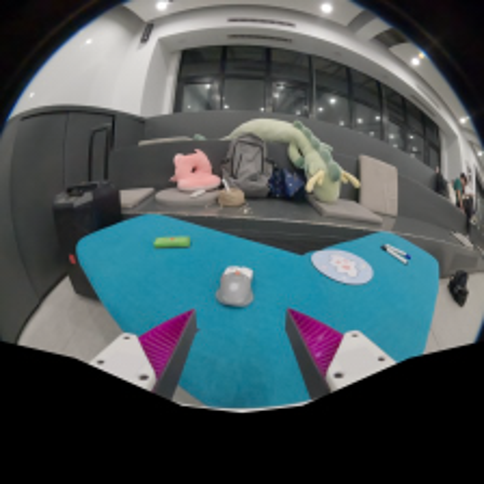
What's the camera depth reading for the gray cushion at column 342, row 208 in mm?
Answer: 1057
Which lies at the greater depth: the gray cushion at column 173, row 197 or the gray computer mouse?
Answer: gray cushion
